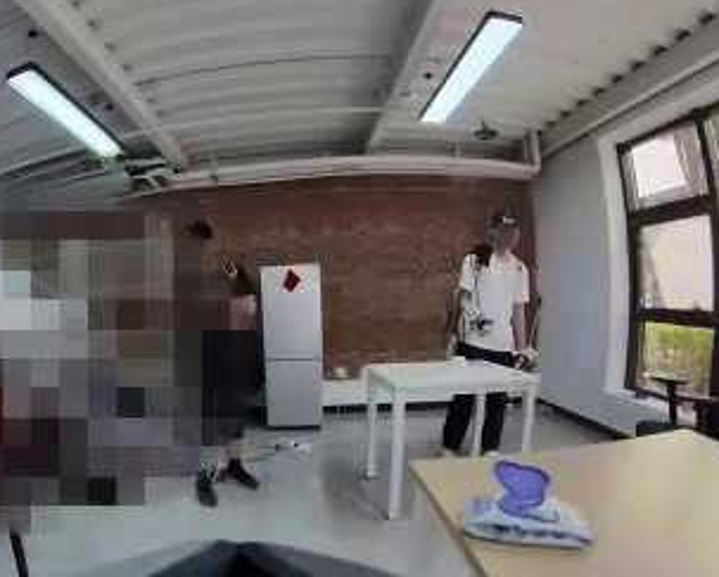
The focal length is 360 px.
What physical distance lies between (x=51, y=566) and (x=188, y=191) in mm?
3695

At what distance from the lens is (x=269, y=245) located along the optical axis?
12.476 ft

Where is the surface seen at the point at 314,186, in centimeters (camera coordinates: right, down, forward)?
(-45.4, -111.5, 393.8)

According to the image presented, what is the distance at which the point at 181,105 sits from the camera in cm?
272.9

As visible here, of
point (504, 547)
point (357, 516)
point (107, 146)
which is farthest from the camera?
point (107, 146)

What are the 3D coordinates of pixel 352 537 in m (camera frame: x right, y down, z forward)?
(0.034, 1.239, 1.564)

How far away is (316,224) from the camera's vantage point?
392.0 centimetres

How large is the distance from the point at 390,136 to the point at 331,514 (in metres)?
3.681

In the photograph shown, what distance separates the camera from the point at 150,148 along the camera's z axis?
10.763 feet

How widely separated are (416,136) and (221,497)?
394.1 centimetres

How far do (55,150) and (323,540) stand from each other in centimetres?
409.8

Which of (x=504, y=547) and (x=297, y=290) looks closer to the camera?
(x=504, y=547)

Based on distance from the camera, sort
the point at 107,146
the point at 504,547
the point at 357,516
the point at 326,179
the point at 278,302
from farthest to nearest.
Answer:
the point at 326,179 > the point at 278,302 > the point at 107,146 > the point at 357,516 > the point at 504,547

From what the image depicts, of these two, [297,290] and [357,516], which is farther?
[297,290]

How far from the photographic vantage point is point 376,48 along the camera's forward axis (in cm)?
249.7

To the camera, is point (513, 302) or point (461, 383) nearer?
point (461, 383)

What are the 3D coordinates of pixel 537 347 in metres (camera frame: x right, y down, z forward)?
(2.105, 0.619, 4.231)

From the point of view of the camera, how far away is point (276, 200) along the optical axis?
12.616ft

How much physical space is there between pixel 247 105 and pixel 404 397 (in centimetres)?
274.9

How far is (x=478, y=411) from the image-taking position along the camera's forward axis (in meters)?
2.431

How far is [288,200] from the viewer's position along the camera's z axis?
3.872 meters

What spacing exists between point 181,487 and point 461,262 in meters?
3.629

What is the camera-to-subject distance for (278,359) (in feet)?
10.337
